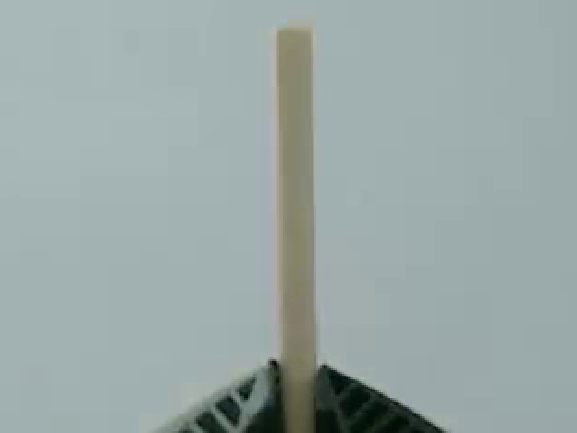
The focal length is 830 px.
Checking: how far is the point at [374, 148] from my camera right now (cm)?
40.2 cm
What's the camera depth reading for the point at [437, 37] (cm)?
42.2 cm
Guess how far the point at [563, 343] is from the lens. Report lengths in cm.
36.5 cm
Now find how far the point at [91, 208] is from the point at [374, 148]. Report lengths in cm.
13.5 cm
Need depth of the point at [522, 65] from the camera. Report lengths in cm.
41.4 cm
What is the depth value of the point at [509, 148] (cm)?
39.9 cm
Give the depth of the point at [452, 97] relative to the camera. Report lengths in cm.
41.0 cm
